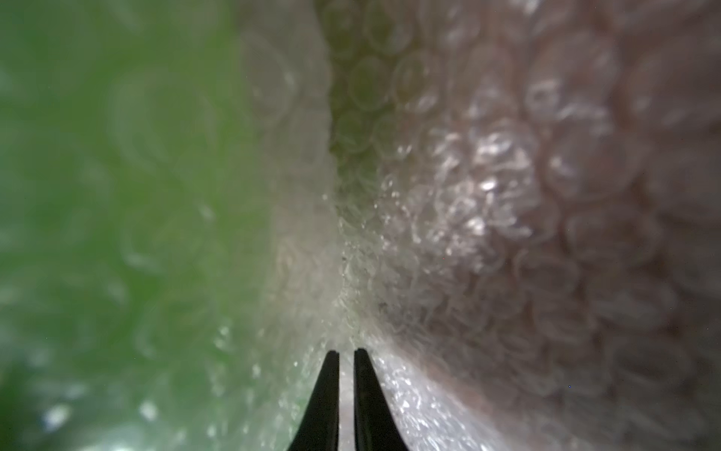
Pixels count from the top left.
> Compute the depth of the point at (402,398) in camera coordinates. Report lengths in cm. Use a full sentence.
In camera coordinates, the point at (402,398) has a depth of 11.0 centimetres.
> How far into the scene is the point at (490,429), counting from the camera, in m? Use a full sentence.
In this image, the depth of the point at (490,429) is roughly 0.083 metres.
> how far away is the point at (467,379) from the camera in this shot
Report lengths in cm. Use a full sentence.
The distance between the lens and the point at (467,379) is 8.0 centimetres.
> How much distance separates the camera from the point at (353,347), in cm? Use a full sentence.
From where the picture was taken, the point at (353,347) is about 12.4 centimetres away.
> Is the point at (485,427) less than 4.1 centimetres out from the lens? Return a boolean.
false
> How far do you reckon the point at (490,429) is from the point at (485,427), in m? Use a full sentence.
The point at (490,429) and the point at (485,427) sit about 0.002 metres from each other.
